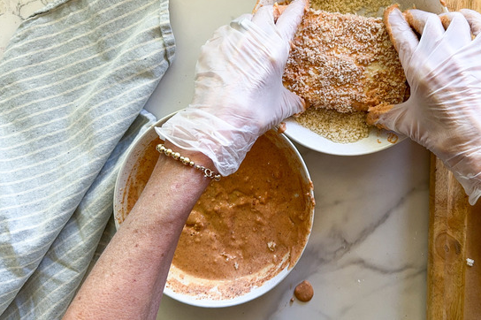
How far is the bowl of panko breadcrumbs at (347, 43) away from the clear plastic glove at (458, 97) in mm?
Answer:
Looks like 114 mm.
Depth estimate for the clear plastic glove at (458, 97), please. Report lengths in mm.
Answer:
Around 539 mm.
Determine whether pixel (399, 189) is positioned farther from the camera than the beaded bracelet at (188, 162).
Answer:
Yes
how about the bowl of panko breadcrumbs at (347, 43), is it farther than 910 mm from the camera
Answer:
No
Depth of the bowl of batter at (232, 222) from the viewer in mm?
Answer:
The camera is 621 mm from the bowl of batter at (232, 222).
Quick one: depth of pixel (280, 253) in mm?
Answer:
I'd estimate 621 mm.
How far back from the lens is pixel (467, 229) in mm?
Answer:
That's 611 mm.
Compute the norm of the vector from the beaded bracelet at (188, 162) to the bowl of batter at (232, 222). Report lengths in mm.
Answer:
I'd say 130 mm.
